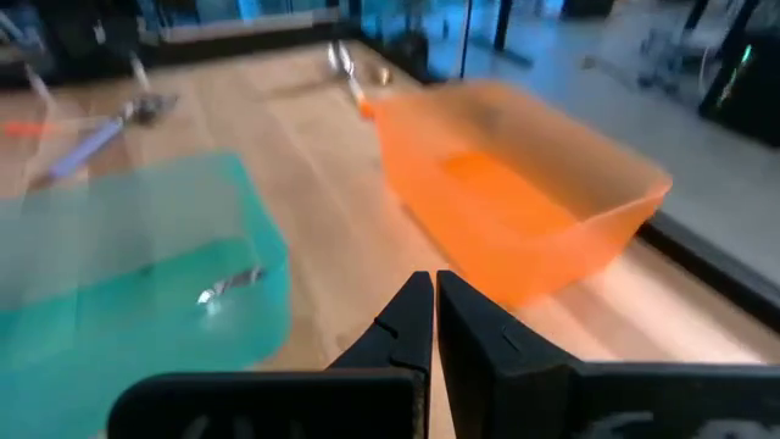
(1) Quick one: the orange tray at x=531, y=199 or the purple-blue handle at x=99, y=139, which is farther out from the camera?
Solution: purple-blue handle
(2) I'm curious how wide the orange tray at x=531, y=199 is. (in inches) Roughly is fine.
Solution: 8
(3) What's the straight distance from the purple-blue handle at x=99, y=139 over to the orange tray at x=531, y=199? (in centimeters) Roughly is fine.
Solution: 41
